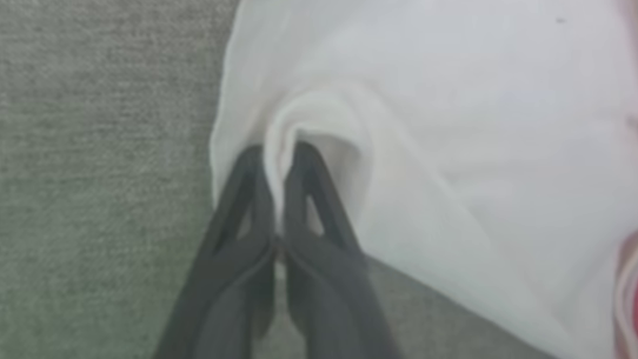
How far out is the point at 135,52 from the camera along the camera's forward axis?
0.341ft

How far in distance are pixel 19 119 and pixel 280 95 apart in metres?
0.047

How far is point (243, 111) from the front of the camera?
109 mm

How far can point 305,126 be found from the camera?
0.343ft

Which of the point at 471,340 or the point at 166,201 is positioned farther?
the point at 471,340

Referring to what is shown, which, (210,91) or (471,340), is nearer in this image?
(210,91)

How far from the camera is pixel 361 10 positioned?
0.382 feet

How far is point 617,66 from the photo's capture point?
136 mm

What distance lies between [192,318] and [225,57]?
0.058m

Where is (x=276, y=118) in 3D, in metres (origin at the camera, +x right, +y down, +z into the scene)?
(-0.008, -0.011, 0.105)

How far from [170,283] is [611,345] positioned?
0.340 feet

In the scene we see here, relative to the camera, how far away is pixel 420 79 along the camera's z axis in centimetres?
12.0

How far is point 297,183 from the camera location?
9.1 cm

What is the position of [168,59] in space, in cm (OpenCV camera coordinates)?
(-2.8, -2.3, 10.6)

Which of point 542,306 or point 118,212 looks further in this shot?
point 542,306

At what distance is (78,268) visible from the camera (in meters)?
0.103

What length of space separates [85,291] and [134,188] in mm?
20

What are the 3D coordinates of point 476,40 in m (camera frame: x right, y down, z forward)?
(0.034, -0.030, 0.124)

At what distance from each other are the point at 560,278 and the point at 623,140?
36 mm

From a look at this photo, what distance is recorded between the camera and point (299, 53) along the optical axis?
11.3cm

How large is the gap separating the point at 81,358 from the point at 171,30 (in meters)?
0.062
